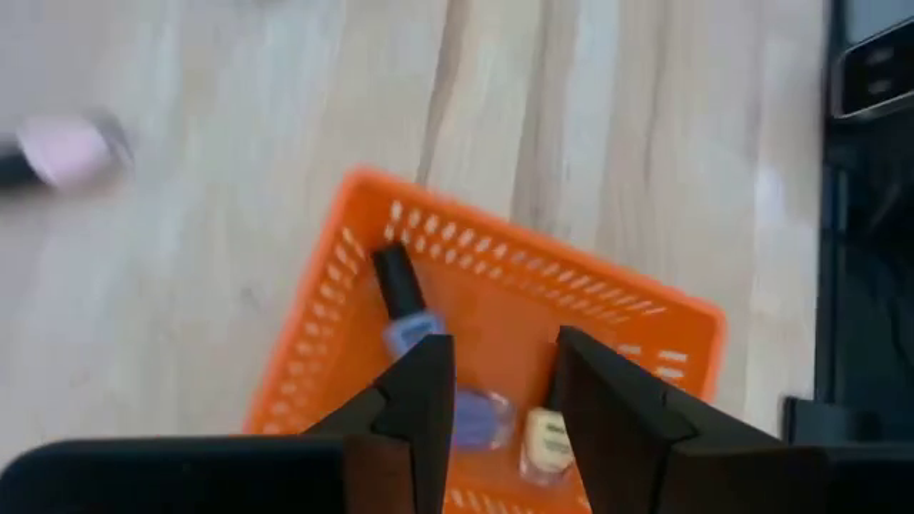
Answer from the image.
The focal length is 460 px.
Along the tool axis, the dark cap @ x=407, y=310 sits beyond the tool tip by 7.1 centimeters.
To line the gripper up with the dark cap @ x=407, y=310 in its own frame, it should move 3.2 centimeters left and 2.6 centimeters down.
